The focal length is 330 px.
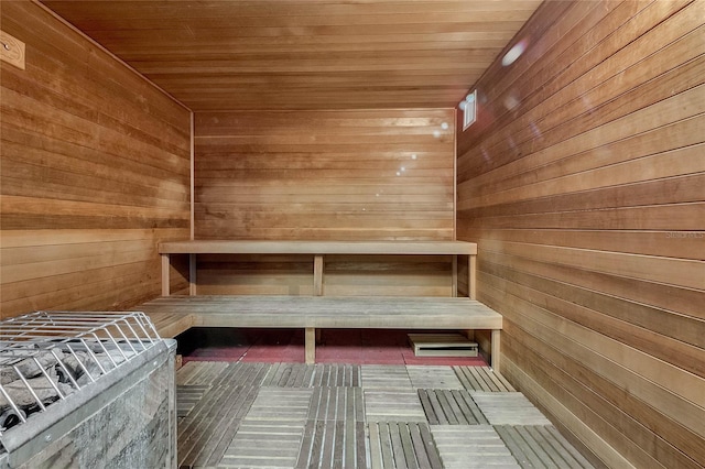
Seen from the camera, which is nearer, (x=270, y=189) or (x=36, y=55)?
(x=36, y=55)

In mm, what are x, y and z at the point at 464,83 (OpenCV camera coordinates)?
(863, -1169, 2537)

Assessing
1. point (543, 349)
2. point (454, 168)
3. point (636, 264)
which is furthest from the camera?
point (454, 168)

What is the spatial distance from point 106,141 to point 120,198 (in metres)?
0.37

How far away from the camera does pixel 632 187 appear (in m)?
1.20

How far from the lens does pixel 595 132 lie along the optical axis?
1384 millimetres

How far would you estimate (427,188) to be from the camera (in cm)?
314

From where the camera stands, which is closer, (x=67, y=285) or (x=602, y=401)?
(x=602, y=401)

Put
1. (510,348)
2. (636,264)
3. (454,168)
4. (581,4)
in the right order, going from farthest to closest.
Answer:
1. (454,168)
2. (510,348)
3. (581,4)
4. (636,264)

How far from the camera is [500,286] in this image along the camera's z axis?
2.28 m

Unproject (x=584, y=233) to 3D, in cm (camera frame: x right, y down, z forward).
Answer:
(102, 0, 145)

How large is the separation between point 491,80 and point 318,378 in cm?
237

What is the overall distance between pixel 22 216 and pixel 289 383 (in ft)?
5.47

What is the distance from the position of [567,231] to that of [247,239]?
2583 mm

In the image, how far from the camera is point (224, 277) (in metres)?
3.18

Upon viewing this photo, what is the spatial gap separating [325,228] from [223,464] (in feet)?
6.73

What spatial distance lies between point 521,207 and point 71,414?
6.98ft

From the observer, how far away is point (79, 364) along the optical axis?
1.03 metres

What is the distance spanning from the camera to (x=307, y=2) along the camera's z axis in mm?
1667

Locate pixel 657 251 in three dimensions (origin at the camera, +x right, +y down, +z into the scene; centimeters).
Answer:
(103, 6, 111)

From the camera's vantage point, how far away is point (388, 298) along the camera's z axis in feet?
9.25

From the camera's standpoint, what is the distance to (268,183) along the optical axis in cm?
316

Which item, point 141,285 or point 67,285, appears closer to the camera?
point 67,285
